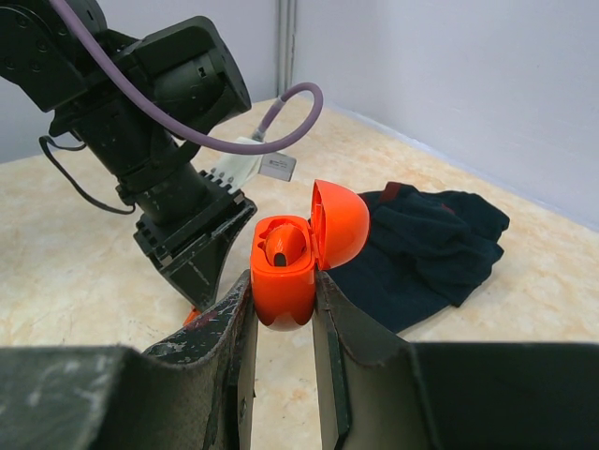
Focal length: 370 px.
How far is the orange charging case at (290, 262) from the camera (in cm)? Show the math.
Physical size ~ 4.8 cm
Edge pixels: (256, 309), (345, 188)
Size in pixels = sqrt((345 - 256)**2 + (309 - 188)**2) = 150 px
Distance from the camera = focal length * physical size / size in pixels = 370 * 4.8 / 150 = 11.8 cm
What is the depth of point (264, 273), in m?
0.108
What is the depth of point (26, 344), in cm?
33.7
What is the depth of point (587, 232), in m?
0.528
